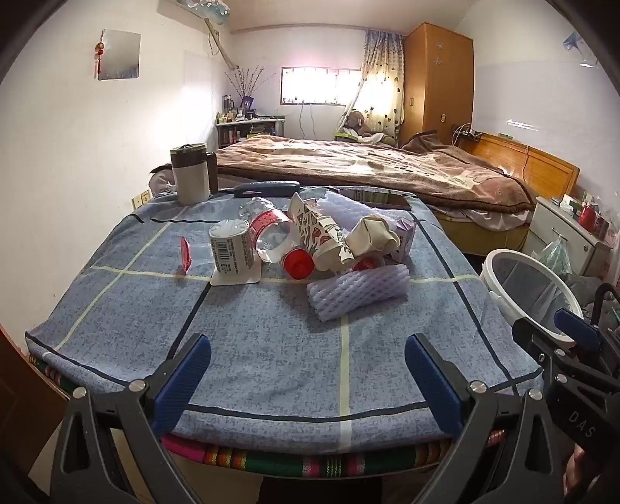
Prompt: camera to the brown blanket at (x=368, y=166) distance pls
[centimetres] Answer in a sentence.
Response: From where the picture was taken, the brown blanket at (x=368, y=166) is about 107.9 cm away.

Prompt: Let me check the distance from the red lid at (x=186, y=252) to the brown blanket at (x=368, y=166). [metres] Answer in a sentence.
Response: Measured in 3D, the distance from the red lid at (x=186, y=252) to the brown blanket at (x=368, y=166) is 1.048 m.

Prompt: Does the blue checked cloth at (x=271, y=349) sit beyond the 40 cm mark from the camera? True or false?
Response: false

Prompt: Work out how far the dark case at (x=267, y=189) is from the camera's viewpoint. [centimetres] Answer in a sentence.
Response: The distance between the lens and the dark case at (x=267, y=189) is 49.2 cm.

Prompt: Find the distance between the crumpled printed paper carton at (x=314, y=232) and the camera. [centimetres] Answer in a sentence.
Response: The estimated depth of the crumpled printed paper carton at (x=314, y=232) from the camera is 23.3 cm.

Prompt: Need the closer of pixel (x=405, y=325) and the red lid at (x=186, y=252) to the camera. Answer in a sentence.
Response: Depth-wise, of pixel (x=405, y=325) and the red lid at (x=186, y=252), the nearer is pixel (x=405, y=325).

